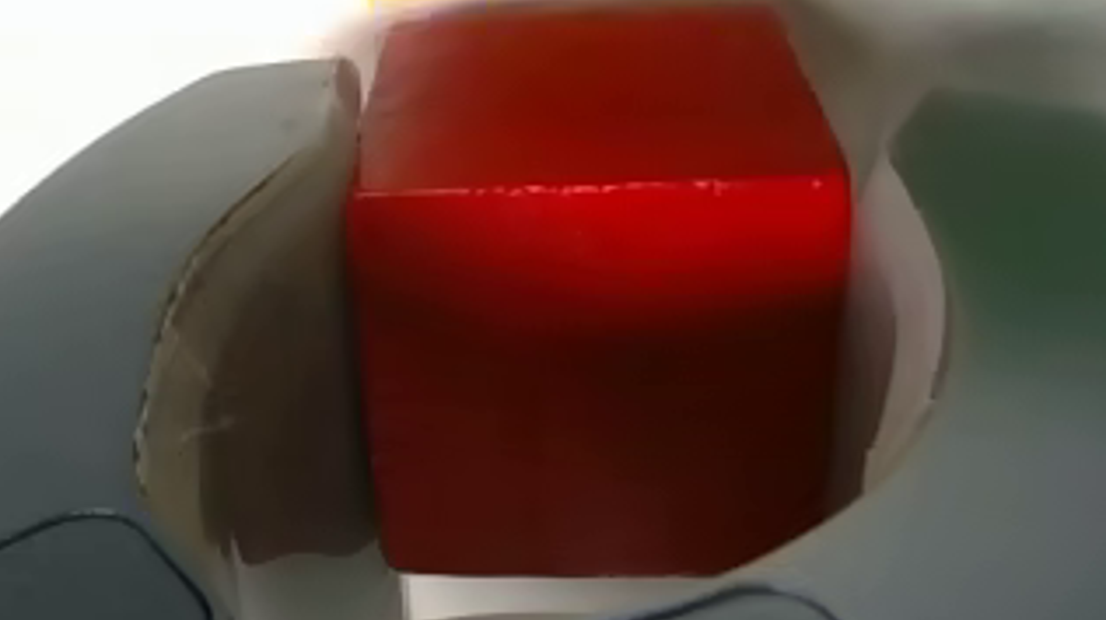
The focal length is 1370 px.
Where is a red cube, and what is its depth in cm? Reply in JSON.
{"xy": [540, 274], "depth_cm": 11.2}
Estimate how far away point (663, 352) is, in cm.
11.4
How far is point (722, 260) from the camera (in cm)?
10.9
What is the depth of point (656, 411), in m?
0.116
